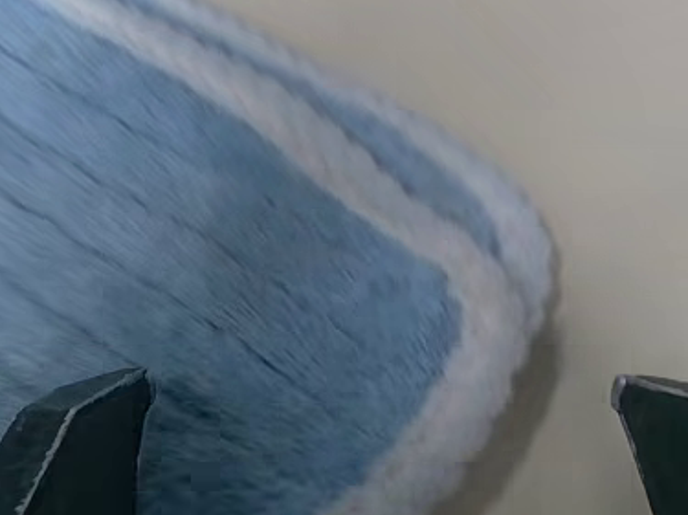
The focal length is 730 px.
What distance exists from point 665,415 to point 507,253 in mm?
33

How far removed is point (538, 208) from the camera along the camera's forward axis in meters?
0.115

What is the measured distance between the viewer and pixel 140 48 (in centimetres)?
14.0

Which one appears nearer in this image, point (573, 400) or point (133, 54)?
point (573, 400)

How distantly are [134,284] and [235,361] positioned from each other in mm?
21

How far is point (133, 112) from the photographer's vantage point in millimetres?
130

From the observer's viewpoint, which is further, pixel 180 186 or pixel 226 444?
pixel 180 186

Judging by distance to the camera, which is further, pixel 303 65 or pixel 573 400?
pixel 303 65

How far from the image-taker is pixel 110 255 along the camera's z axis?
11.4 centimetres

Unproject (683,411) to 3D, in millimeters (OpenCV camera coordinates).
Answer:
(40, 18, 85)

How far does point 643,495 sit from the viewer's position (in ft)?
0.311

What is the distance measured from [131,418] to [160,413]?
0.063 ft

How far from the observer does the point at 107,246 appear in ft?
0.378

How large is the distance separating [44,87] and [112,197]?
0.107 ft

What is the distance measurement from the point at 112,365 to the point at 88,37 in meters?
0.071

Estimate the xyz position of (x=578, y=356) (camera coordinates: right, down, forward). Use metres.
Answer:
(0.033, 0.014, 0.103)

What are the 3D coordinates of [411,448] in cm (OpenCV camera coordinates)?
(0.9, 2.5, 9.6)

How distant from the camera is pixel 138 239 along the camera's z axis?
0.379 ft

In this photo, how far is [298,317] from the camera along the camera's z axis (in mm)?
105

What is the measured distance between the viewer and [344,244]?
0.369 ft
